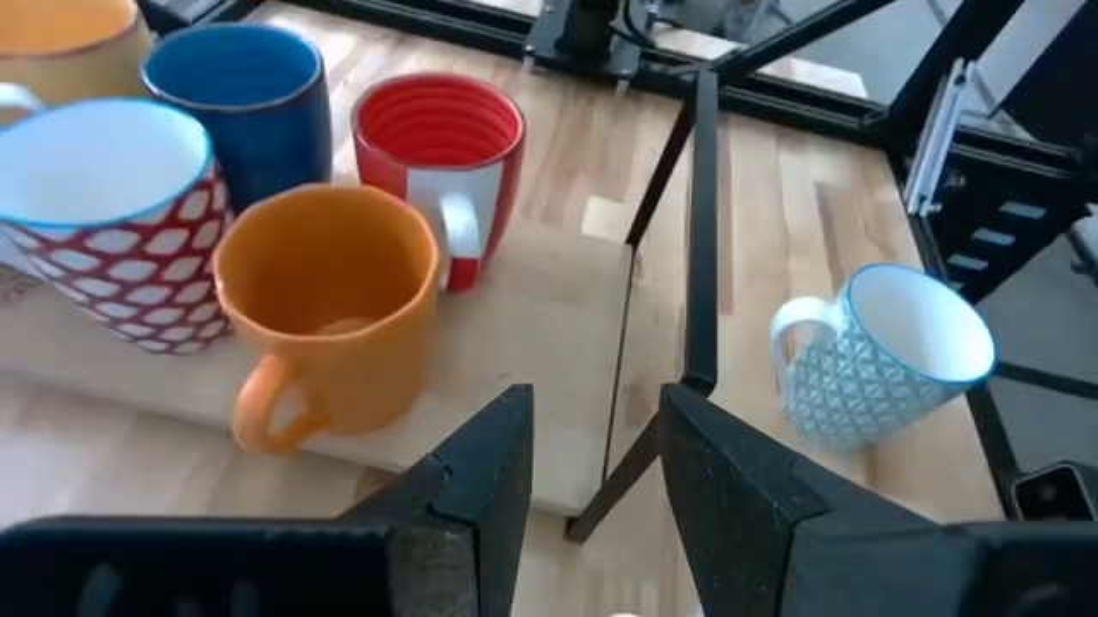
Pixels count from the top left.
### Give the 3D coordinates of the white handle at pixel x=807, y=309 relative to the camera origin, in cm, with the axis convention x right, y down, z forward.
(14.7, -0.2, 32.1)

